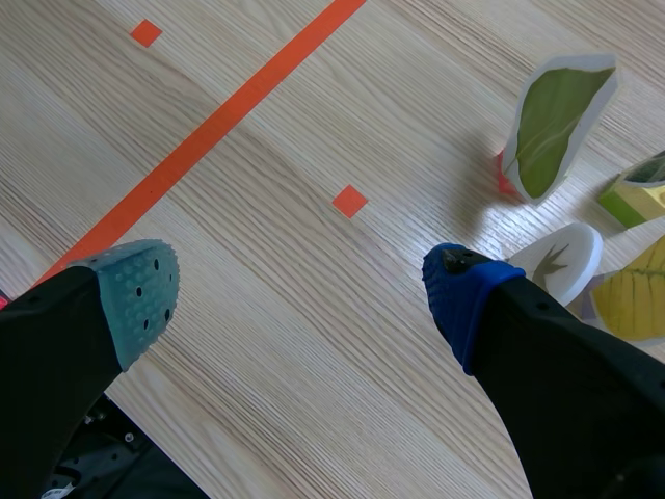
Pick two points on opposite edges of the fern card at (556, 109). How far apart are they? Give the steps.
True size: about 9.3 cm
Edges: (513, 184), (589, 55)
Apparent size = sqrt((589 - 513)^2 + (184 - 55)^2) = 150 px
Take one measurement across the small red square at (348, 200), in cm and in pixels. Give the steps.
True size: about 2.0 cm
Edges: (340, 192), (358, 210)
Apparent size = sqrt((358 - 340)^2 + (210 - 192)^2) = 25 px
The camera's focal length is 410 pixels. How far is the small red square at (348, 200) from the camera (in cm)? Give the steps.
Distance from the camera = focal length * true size / apparent size = 410 * 2.0 / 25 = 32.8 cm
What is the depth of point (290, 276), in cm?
29.6
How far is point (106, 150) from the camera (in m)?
0.308
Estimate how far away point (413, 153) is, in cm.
32.4
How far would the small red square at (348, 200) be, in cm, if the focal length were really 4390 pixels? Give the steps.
Distance from the camera = focal length * true size / apparent size = 4390 * 2.0 / 25 = 351.2 cm
